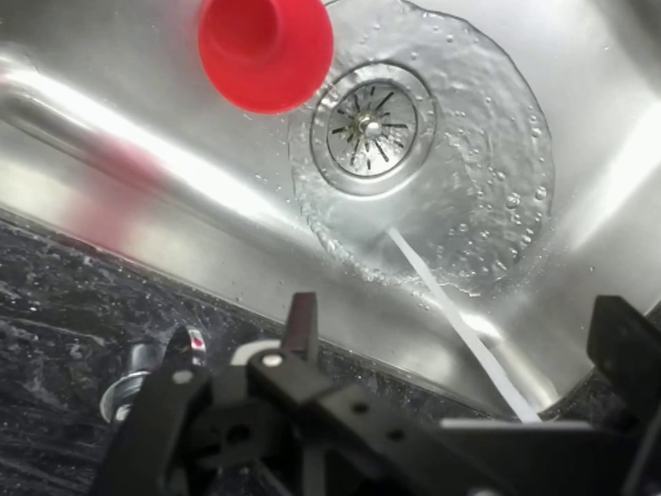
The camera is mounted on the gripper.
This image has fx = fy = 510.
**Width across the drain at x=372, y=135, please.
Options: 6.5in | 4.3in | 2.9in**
4.3in

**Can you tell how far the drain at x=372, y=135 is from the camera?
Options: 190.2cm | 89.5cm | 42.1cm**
42.1cm

